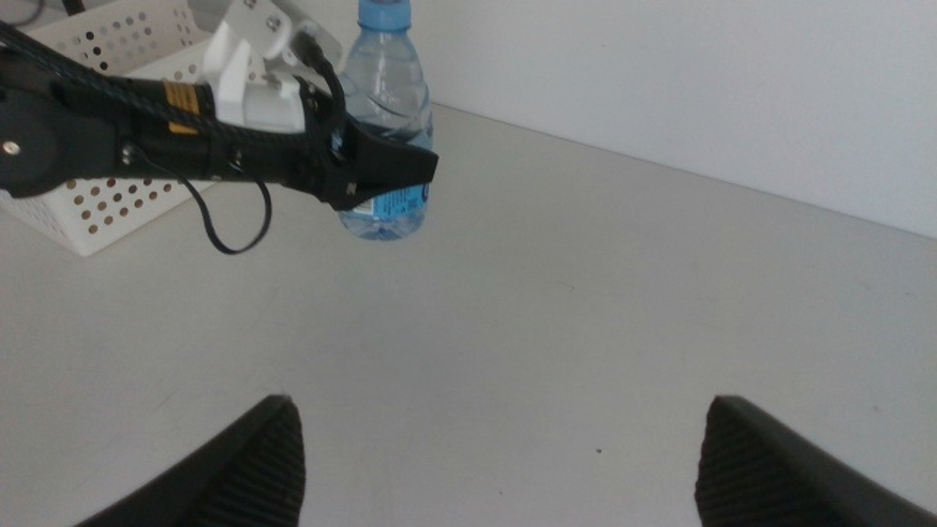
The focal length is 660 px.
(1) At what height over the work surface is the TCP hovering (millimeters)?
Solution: The tips are 271 millimeters up.
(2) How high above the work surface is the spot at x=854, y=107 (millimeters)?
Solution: It's 101 millimeters up.
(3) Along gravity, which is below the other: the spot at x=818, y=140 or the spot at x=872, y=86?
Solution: The spot at x=818, y=140 is lower.
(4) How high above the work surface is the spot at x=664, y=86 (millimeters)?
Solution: It's 85 millimeters up.
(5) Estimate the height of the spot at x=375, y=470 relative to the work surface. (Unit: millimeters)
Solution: It's 0 millimeters up.
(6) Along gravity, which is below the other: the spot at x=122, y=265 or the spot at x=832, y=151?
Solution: It's the spot at x=122, y=265.
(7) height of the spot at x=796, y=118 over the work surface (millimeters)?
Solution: It's 80 millimeters up.
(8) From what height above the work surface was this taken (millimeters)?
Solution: It's 372 millimeters up.
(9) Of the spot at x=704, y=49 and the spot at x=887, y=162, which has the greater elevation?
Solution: The spot at x=704, y=49 is higher.
